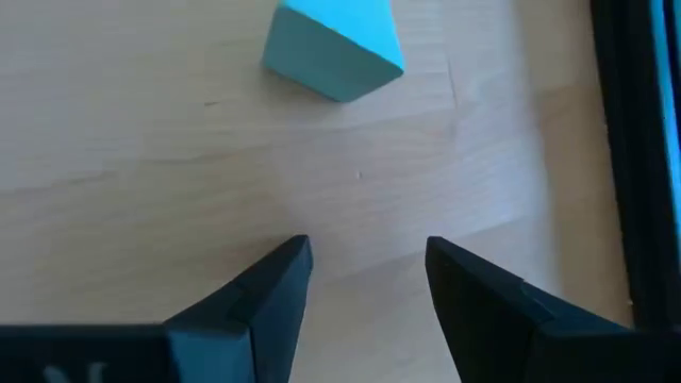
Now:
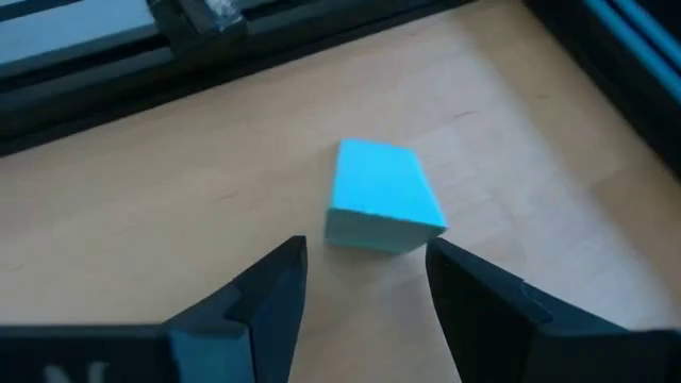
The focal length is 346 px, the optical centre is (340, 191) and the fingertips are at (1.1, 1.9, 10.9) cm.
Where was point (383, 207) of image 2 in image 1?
[341, 26]
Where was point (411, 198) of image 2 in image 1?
[373, 25]
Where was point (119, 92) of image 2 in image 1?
out of view
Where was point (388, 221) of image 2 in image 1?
[347, 43]
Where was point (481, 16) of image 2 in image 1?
out of view
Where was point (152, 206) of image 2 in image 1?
out of view
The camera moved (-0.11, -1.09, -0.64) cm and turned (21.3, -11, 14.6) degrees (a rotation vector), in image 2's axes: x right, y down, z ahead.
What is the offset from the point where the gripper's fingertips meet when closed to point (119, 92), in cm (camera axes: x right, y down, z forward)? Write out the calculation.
In image 1: out of view, so can't triangulate
Estimated depth ≈ 13.7 cm
Right of the camera = (x - centre x) * depth / focal length = (119 - 340) * 13.7 / 346 = -8.8 cm
Down from the camera = (y - centre y) * depth / focal length = (92 - 191) * 13.7 / 346 = -3.9 cm
From the fingertips = (right, down, depth) - fingertips = (-8.8, -3.9, 13.7) - (1.1, 1.9, 10.9) = (-9.9, -5.8, 2.8) cm
Would closing now pinch that exact spot? no
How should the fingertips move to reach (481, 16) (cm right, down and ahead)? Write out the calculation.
In image 1: out of view, so can't triangulate
Estimated depth ≈ 17.8 cm
Right of the camera ≈ 7.4 cm
Down from the camera ≈ -9.1 cm
From the fingertips = (right, down, depth) - fingertips = (7.4, -9.1, 17.8) - (1.1, 1.9, 10.9) = (6.3, -11.0, 6.9) cm
Would closing now pinch that exact spot? no
